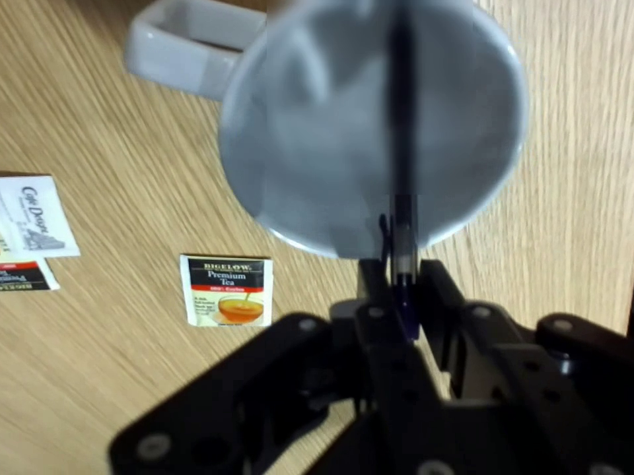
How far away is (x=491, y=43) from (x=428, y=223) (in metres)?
0.064

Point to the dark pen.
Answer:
(403,167)

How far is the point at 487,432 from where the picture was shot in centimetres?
8.9

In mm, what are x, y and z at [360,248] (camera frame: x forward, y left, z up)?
(179, -16, -4)

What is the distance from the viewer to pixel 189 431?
85mm

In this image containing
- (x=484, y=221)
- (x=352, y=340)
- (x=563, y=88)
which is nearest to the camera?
(x=352, y=340)

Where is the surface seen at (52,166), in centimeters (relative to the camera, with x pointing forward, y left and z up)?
(24.4, 13.4, 3.6)

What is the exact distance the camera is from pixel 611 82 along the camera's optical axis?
22.2cm

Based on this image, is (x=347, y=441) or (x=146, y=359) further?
(x=146, y=359)

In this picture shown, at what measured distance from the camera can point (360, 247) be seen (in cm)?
17.9

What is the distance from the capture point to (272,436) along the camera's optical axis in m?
0.105

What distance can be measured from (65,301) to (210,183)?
0.446ft

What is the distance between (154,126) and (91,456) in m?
0.343

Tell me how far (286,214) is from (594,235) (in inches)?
7.88

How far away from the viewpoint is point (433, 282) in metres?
0.150

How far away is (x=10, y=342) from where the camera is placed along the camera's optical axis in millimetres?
330

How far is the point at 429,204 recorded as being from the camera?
0.564 feet

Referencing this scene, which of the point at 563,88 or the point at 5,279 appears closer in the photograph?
the point at 563,88
